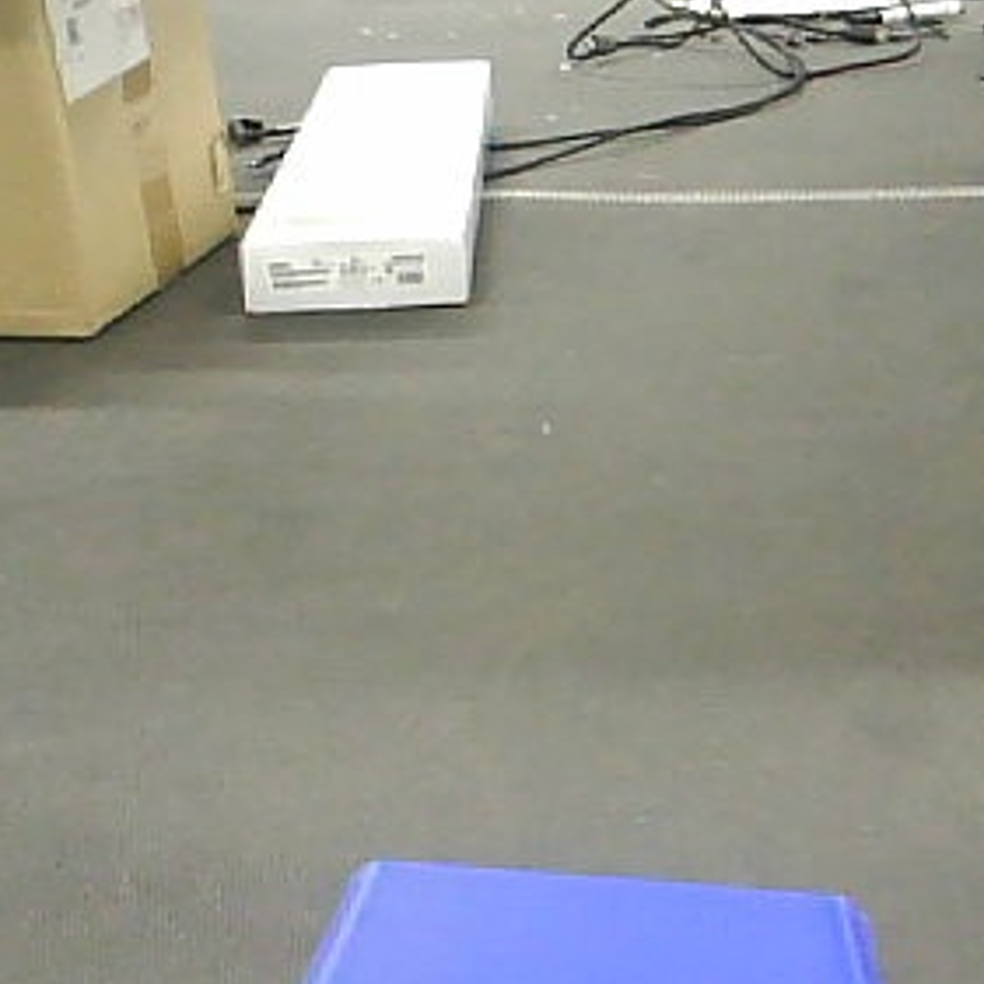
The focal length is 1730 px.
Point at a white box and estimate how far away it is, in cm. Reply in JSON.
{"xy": [365, 225], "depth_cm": 110.1}
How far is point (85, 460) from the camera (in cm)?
89.5
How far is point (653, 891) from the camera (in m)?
0.145
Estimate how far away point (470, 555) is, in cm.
77.6
